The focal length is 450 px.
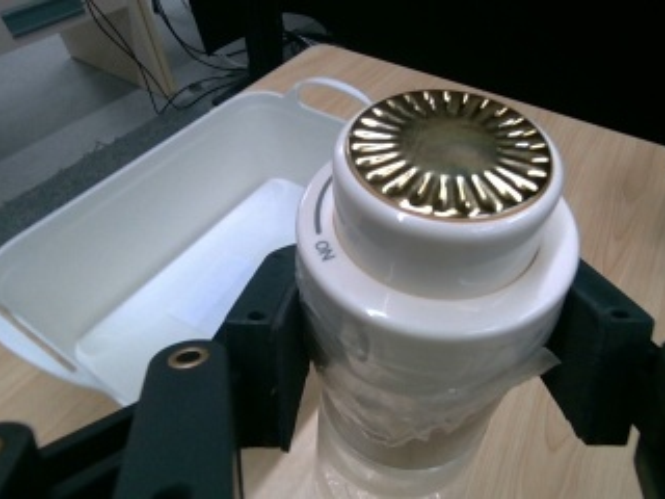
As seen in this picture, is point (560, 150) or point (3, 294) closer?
point (3, 294)

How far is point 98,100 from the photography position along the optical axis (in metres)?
1.740

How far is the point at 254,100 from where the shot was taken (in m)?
0.403

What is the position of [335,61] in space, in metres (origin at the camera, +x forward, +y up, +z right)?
(0.628, 0.262, 0.006)

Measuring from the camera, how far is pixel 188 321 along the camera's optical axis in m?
0.359

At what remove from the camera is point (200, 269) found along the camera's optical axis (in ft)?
1.288

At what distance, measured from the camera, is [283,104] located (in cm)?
39.6

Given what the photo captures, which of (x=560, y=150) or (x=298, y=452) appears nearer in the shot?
(x=298, y=452)

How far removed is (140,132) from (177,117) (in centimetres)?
13.9

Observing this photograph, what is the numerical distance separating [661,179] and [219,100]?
154.4 cm

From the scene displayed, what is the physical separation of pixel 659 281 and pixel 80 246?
0.456m

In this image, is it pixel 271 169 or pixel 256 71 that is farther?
pixel 256 71

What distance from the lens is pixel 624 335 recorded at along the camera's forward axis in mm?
65

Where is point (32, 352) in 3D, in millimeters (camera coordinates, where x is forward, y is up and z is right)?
(214, -46, -135)

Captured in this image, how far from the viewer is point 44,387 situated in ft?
1.090

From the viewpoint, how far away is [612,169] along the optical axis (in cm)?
45.7

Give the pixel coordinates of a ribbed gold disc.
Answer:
[449,152]

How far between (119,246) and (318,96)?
32.0 cm
